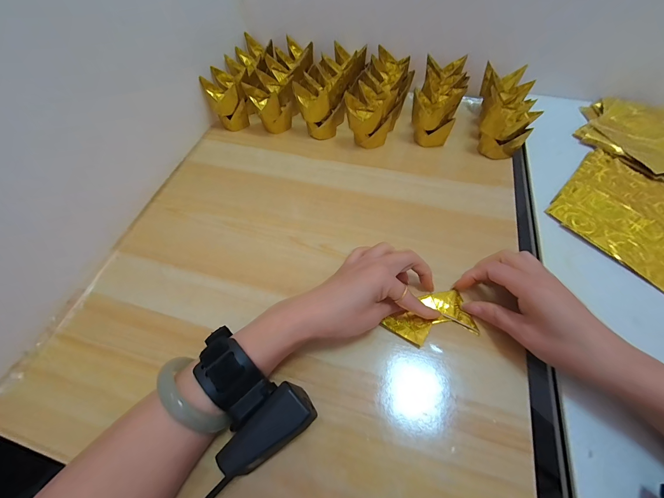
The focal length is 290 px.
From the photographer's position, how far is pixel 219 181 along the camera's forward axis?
39.9 centimetres

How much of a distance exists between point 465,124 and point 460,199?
0.555 ft

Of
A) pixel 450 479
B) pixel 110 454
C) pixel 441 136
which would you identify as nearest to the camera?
pixel 110 454

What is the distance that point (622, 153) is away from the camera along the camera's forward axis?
14.60 inches

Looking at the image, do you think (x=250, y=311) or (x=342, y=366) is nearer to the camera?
(x=342, y=366)

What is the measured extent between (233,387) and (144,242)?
0.23 m

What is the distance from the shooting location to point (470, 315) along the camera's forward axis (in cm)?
27.8

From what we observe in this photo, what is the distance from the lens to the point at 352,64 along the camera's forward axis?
0.42 meters

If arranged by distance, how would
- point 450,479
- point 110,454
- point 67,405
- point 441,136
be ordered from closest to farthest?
point 110,454 < point 450,479 < point 67,405 < point 441,136

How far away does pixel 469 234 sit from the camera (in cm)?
33.1

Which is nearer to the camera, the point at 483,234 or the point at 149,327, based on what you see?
the point at 149,327

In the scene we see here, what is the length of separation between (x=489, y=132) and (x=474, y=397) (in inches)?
12.68

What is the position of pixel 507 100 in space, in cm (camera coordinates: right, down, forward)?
(24.7, -21.0, 40.4)

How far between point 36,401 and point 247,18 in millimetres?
583

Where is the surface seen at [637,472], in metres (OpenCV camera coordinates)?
(0.222, 0.162, 0.207)

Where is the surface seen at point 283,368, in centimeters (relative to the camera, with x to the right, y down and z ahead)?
(-4.3, 10.8, 25.9)

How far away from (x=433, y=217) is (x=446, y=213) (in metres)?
0.02

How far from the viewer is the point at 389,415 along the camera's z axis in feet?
0.78

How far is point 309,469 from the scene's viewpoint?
218 mm

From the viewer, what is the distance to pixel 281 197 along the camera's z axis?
14.75 inches

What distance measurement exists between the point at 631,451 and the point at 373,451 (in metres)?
0.19

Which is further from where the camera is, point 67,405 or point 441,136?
point 441,136

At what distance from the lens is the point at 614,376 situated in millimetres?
201
